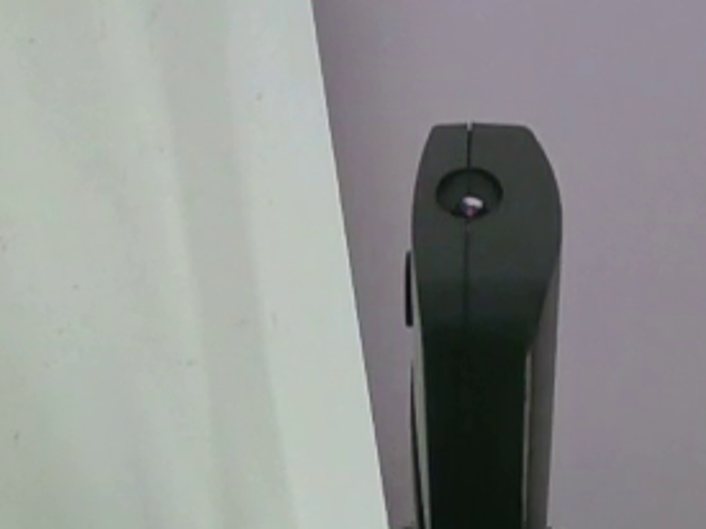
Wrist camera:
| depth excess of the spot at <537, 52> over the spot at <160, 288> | 30.6 cm |
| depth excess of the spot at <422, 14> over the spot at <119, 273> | 35.5 cm |
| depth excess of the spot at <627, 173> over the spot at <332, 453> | 11.6 cm |
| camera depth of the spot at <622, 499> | 69.8 cm |
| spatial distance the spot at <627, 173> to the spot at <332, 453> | 29.0 cm |
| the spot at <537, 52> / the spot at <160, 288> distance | 39.8 cm |
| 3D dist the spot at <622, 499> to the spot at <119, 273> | 45.9 cm |
